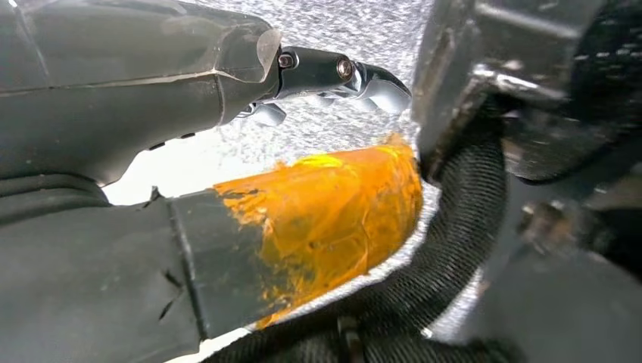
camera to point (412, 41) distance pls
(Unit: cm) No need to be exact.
40 cm
